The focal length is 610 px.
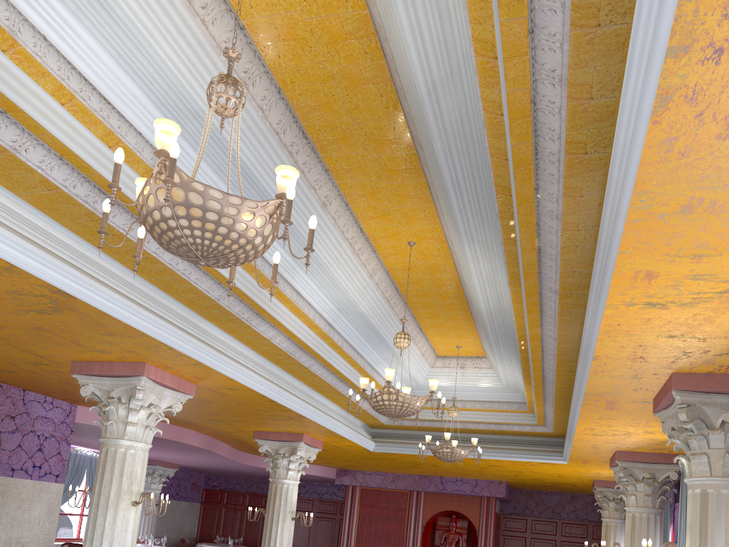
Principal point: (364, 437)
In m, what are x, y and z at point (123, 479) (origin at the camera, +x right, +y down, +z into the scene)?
(-2.84, 0.50, 7.18)

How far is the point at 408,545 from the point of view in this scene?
1765cm

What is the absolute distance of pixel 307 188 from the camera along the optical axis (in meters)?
5.71

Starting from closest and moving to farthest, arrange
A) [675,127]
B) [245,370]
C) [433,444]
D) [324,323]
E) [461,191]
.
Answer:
[675,127] → [461,191] → [245,370] → [324,323] → [433,444]

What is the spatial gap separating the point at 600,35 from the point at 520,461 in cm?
1021

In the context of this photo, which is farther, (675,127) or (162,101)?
(162,101)

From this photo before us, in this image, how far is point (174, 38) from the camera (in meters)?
3.86

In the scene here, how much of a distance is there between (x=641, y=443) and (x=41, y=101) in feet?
27.1

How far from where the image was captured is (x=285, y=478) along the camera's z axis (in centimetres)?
1173

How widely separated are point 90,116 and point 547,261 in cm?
340

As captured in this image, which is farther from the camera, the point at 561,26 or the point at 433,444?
the point at 433,444

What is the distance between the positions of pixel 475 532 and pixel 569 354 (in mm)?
11356

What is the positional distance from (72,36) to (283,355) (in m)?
4.75

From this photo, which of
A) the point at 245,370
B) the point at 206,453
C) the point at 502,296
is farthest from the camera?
the point at 206,453

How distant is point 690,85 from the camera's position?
2076 millimetres

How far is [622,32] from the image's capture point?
255cm

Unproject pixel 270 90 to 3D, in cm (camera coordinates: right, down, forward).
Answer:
(-72, -267, 468)

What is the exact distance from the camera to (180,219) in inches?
110

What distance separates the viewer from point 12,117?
372 centimetres

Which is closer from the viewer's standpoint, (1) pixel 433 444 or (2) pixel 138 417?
(2) pixel 138 417

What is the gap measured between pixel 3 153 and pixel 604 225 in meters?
3.74

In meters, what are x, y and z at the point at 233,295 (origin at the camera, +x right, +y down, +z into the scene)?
(-1.37, -1.48, 6.37)

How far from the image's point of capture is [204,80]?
420cm
